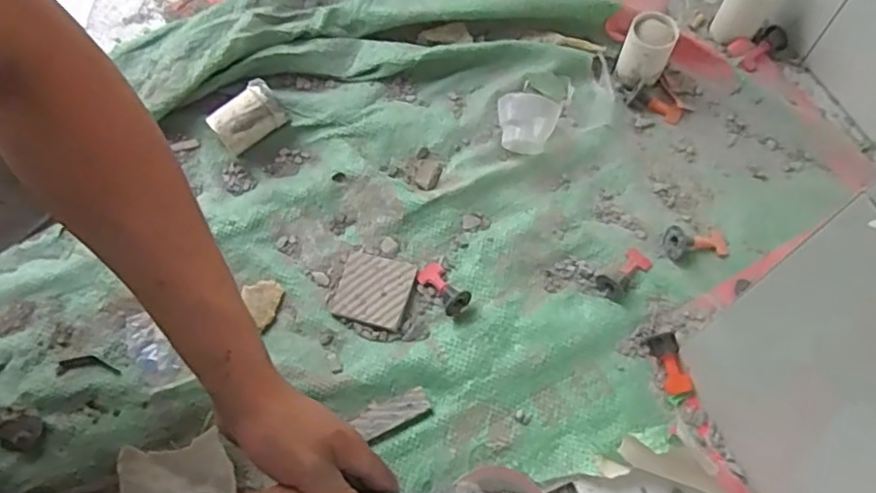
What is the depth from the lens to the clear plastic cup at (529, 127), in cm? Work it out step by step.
Opposite edges: (497, 112), (561, 112)
Actual size parallel to the image plane: about 6.8 cm
Size in pixels = 561 - 497 = 64 px
Focal length: about 650 px
Distance from the camera = focal length * actual size / size in pixels = 650 * 6.8 / 64 = 69.1 cm
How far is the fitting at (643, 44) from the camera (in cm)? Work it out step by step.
Opposite edges: (662, 12), (630, 85)
Actual size parallel to the image plane: about 8.6 cm
Size in pixels = sqrt((662 - 630)^2 + (85 - 12)^2) = 80 px
Distance from the camera = focal length * actual size / size in pixels = 650 * 8.6 / 80 = 69.9 cm
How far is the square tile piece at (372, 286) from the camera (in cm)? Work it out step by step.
Opposite edges: (338, 281), (408, 301)
Actual size parallel to the image plane: about 7.2 cm
Size in pixels = sqrt((408 - 338)^2 + (301 - 281)^2) = 73 px
Distance from the camera = focal length * actual size / size in pixels = 650 * 7.2 / 73 = 64.1 cm
